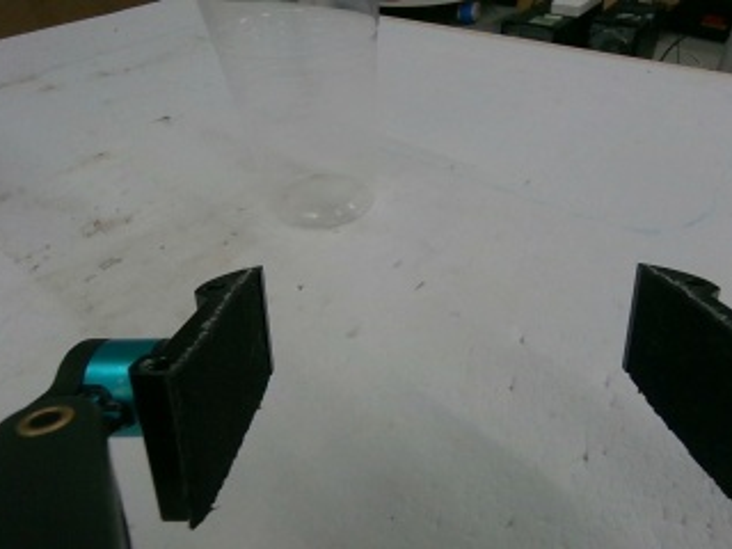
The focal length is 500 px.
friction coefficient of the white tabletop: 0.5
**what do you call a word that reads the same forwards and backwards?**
a palindrome

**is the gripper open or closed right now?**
it's open

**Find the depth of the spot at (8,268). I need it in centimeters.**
approx. 20.9 cm

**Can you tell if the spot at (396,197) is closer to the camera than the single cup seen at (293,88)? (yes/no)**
no

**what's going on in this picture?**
a gripper with two black fingers is over a scuffed white tabletop, with a clear plastic cup in front of it and some dark clutter in the background.

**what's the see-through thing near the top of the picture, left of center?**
a clear plastic cup

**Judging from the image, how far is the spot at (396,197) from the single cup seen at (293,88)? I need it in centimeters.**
approx. 7.3 cm

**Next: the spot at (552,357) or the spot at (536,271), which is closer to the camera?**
the spot at (552,357)

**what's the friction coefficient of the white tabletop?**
the white tabletop's friction coefficient is 0.5.

